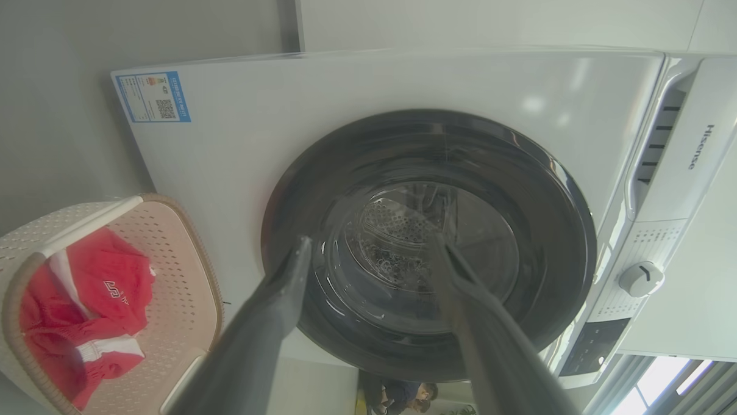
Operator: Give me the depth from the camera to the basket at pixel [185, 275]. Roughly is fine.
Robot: about 494 millimeters
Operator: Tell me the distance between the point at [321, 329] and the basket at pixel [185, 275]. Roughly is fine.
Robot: about 247 millimeters
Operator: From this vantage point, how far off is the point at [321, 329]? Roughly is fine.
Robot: about 509 millimeters
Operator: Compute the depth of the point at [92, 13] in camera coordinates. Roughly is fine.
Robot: about 430 millimeters
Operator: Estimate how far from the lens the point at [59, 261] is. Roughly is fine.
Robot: about 347 millimeters
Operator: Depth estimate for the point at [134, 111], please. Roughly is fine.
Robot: about 458 millimeters
